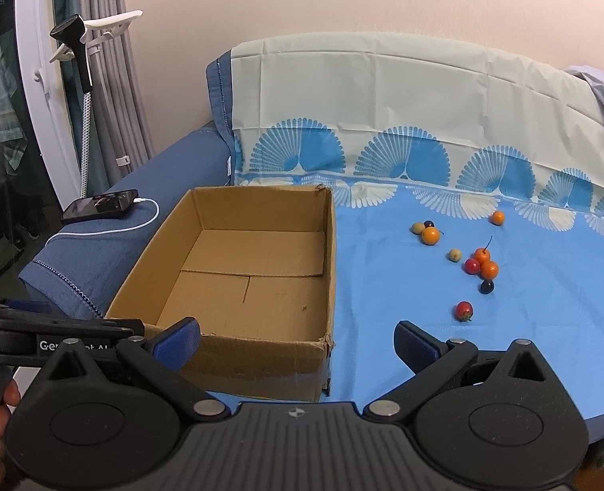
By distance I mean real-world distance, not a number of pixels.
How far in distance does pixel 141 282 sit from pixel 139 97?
0.968 meters

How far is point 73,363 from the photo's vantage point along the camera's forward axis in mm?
67

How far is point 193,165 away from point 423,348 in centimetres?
68.3

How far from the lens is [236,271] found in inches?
20.68

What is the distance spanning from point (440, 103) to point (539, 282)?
1.689 feet

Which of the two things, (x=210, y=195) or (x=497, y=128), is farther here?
(x=497, y=128)

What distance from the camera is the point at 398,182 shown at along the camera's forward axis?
790mm

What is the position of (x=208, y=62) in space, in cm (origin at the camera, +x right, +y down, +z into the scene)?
(-32.6, -64.4, 86.8)

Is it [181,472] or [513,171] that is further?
[513,171]

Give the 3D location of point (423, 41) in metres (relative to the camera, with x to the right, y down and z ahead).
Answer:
(0.325, -0.544, 0.609)

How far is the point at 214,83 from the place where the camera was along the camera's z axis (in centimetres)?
75.3

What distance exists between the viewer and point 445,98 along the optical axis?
664 millimetres

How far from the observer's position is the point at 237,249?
573 millimetres

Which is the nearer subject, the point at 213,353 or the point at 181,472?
the point at 181,472

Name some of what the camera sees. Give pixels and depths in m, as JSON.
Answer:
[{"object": "open cardboard box", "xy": [257, 367], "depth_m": 0.319}, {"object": "blue patterned cloth", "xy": [538, 323], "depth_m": 0.400}]

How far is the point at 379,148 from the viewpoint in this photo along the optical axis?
760mm

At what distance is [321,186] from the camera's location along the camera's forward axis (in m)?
0.552

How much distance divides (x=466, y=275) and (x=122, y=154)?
41.83 inches
